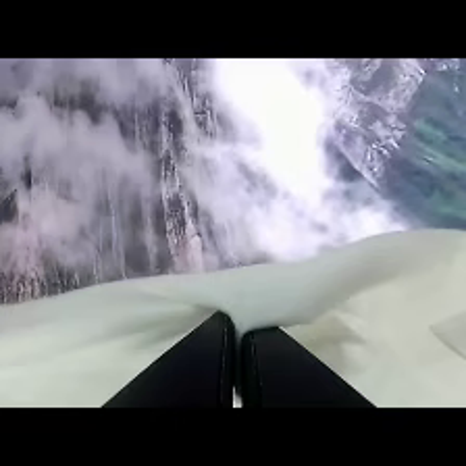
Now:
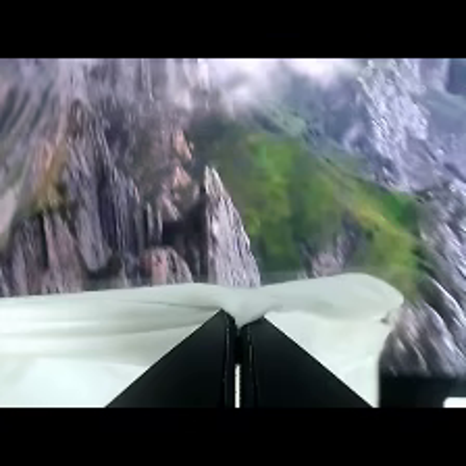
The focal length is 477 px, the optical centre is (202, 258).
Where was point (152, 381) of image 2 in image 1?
on the gripper
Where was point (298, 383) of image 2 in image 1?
on the gripper
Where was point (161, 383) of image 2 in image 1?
on the gripper
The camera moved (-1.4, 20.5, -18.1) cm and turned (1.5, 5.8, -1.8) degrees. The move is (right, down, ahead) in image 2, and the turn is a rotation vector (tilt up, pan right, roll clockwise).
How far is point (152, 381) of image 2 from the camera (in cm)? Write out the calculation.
In image 1: it moves with the camera, so can't triangulate
Depth: about 11.4 cm
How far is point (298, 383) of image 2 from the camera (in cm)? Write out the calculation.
In image 1: it moves with the camera, so can't triangulate
Depth: about 11.3 cm
